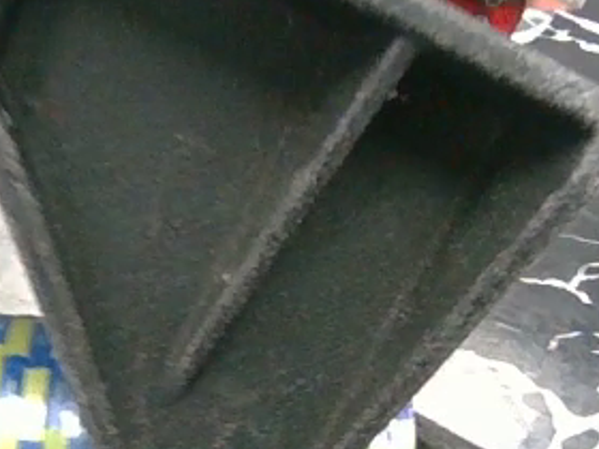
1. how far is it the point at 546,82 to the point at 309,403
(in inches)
1.6 in
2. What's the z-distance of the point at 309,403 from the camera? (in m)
0.105 m
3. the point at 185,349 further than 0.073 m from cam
yep
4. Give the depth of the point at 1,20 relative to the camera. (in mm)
84 mm
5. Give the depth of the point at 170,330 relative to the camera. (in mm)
99 mm
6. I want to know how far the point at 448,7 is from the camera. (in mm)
86 mm
